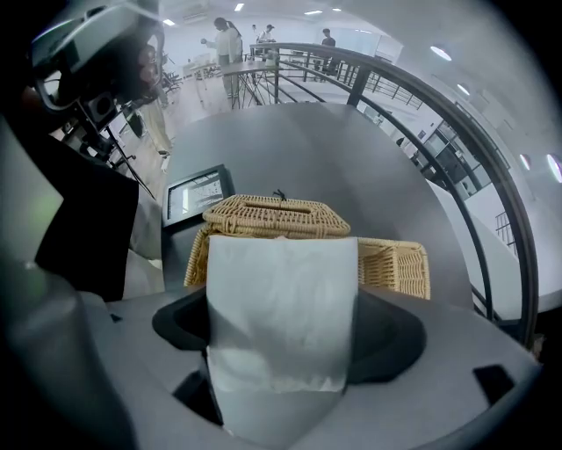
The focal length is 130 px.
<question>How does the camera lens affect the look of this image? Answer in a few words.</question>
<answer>Strong fisheye distortion with dark corners.</answer>
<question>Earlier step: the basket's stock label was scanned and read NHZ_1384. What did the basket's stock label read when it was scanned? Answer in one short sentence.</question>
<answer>The stock label read NHZ_1384.</answer>
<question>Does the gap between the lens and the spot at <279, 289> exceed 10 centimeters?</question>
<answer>No.</answer>
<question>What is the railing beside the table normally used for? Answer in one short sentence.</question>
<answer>It is used to keep people from falling over an edge.</answer>
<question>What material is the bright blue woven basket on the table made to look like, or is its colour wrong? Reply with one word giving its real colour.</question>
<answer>Tan</answer>
